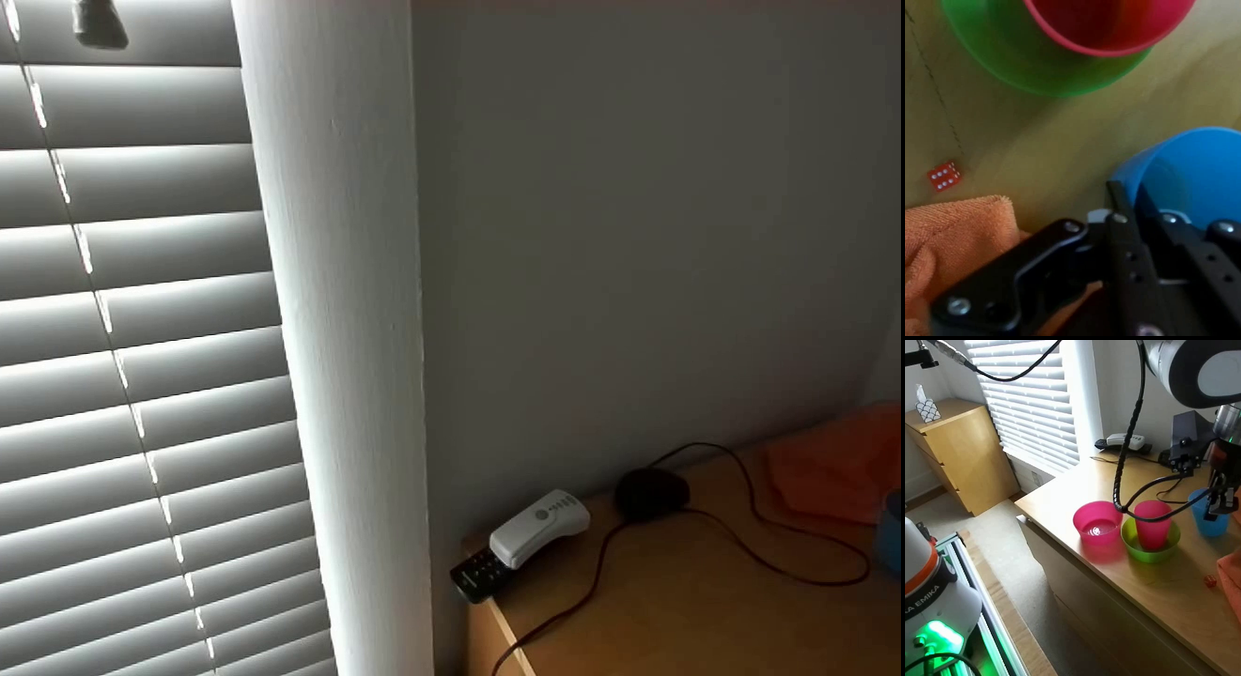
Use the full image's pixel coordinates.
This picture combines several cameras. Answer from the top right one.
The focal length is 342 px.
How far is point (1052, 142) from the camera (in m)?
0.233
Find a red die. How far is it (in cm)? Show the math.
Location: (943, 175)
Edges: (931, 183), (958, 169)
Size in the image = √((958 − 931)² + (183 − 169)²) = 30 px
Actual size ≈ 1.9 cm
Depth = focal length × actual size / size in the image = 342 × 1.9 / 30 = 21.7 cm
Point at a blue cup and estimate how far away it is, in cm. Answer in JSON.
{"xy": [1225, 172], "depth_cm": 18.7}
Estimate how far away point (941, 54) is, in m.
0.215
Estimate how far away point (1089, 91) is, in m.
0.179
